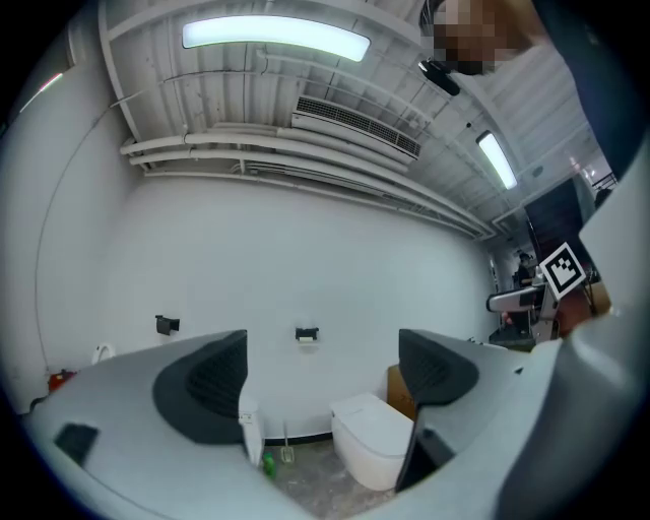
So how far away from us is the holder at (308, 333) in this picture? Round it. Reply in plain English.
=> Along the camera's viewing axis, the holder at (308, 333) is 112cm out.
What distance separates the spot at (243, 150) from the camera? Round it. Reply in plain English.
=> The spot at (243, 150) is at a depth of 106cm.
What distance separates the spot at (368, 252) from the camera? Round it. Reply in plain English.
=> The z-distance from the camera to the spot at (368, 252) is 154cm.
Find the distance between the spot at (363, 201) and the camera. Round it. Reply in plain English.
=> Relative to the camera, the spot at (363, 201) sits at a depth of 162cm.
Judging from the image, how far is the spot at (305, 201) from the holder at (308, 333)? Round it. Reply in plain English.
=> The spot at (305, 201) and the holder at (308, 333) are 123cm apart.
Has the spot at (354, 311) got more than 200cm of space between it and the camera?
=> no
